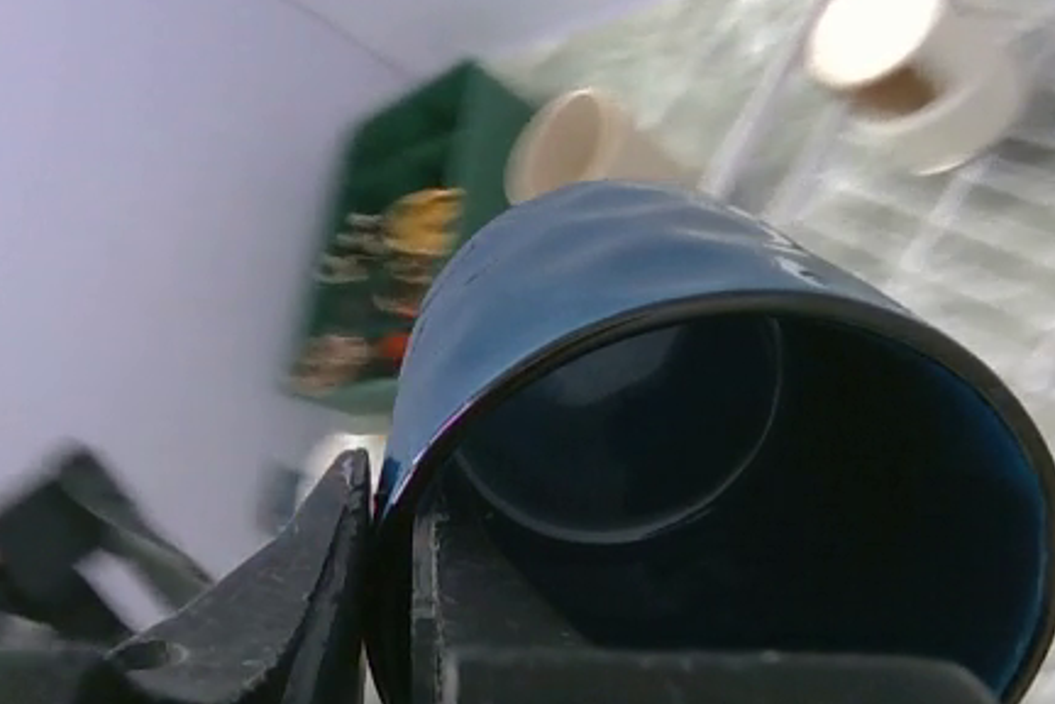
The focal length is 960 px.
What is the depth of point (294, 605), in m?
0.085
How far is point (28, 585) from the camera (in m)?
0.408
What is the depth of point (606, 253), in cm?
13.8
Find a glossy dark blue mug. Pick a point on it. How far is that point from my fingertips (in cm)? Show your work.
Where the fingertips would meet: at (397, 471), depth ≈ 14.9 cm
Glossy dark blue mug: at (724, 453), depth ≈ 19.8 cm
Ahead = object depth − fingertip depth = 19.8 − 14.9 = 4.9 cm
Right of the fingertips ≈ 6.6 cm
Down from the fingertips ≈ 0.2 cm
Total distance = √(ahead² + right² + down²) = √(4.9² + 6.6² + 0.2²) = 8.2 cm
